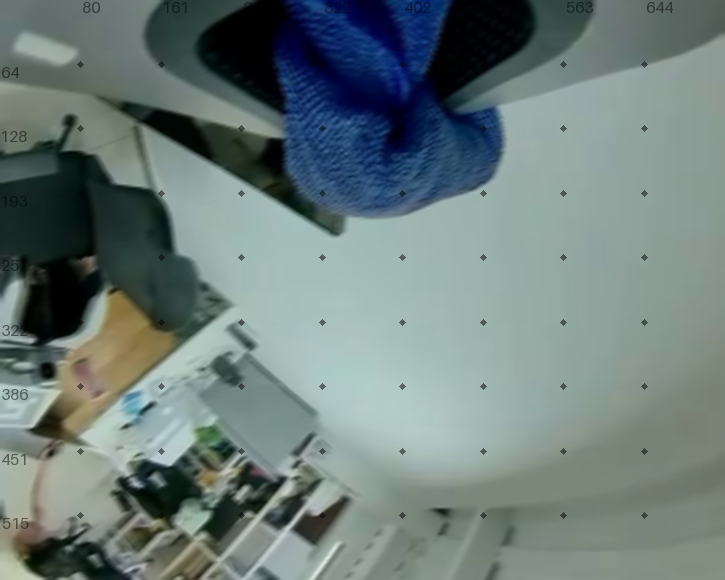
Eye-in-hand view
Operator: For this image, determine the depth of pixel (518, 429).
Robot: 0.82 meters
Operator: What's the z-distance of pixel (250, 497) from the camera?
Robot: 3.33 meters
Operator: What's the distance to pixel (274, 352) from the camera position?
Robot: 1.67 meters
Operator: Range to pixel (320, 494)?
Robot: 3.75 meters
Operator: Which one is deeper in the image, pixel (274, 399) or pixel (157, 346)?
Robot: Pixel (274, 399)
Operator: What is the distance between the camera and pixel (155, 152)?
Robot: 1.14 meters
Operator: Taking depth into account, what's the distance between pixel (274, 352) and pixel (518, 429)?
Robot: 1.34 meters
